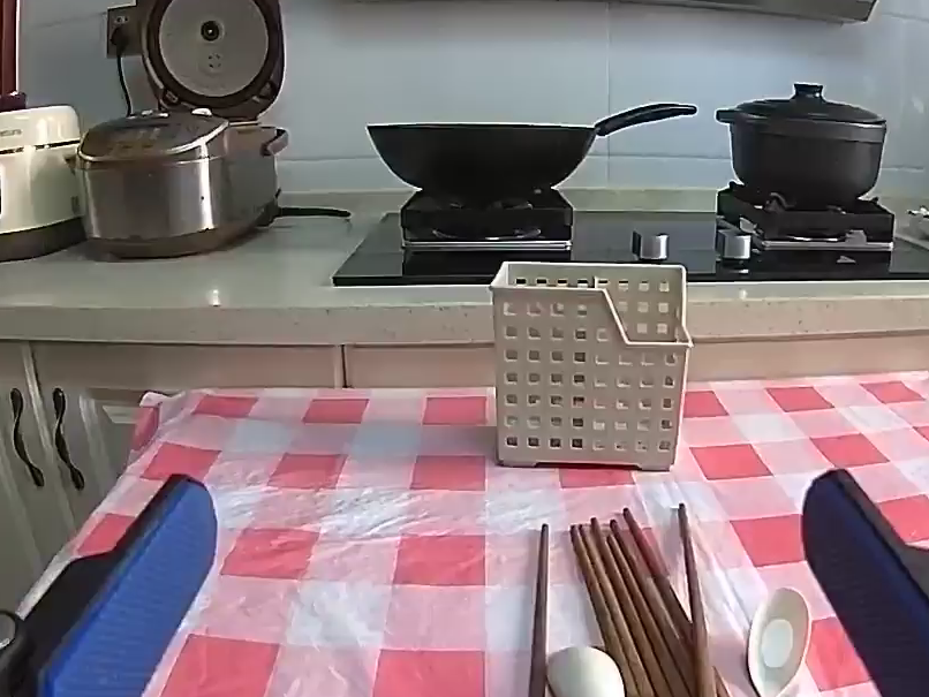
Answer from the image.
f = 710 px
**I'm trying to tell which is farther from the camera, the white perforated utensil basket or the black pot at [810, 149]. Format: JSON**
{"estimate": "black pot"}

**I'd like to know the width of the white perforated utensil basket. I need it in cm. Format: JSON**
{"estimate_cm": 14.1}

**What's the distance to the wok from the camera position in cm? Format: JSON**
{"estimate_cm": 85.2}

